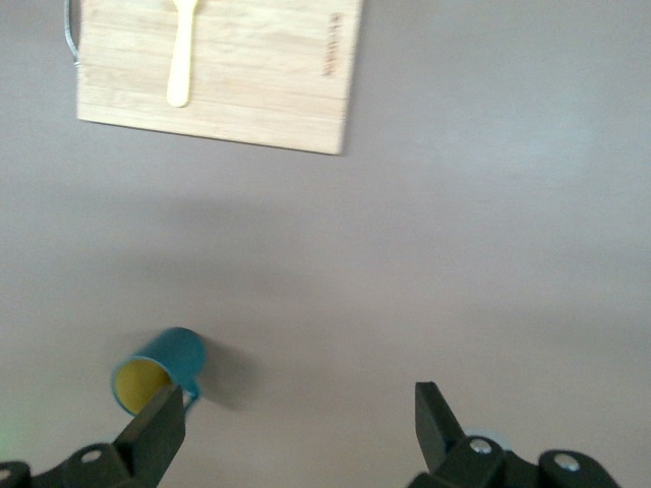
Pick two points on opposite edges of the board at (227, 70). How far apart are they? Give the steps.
Real size ~ 32.9 cm
Opposite edges: (79, 62), (351, 77)
Size in the image = sqrt((351 - 79)**2 + (77 - 62)**2) = 272 px
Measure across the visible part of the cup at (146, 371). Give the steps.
Real size ~ 10.4 cm
Opposite edges: (113, 373), (201, 369)
Size in the image = sqrt((201 - 113)**2 + (373 - 369)**2) = 88 px
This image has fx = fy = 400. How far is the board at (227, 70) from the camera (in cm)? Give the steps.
Distance = focal length * real size / size in the image = 400 * 32.9 / 272 = 48.4 cm
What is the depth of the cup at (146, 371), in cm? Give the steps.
Distance = focal length * real size / size in the image = 400 * 10.4 / 88 = 47.3 cm
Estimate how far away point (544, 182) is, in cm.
47.1
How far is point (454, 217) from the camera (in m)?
0.487
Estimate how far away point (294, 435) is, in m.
0.562
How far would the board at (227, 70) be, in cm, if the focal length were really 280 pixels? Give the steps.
Distance = focal length * real size / size in the image = 280 * 32.9 / 272 = 33.9 cm
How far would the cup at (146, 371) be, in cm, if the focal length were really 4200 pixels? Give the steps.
Distance = focal length * real size / size in the image = 4200 * 10.4 / 88 = 496.4 cm
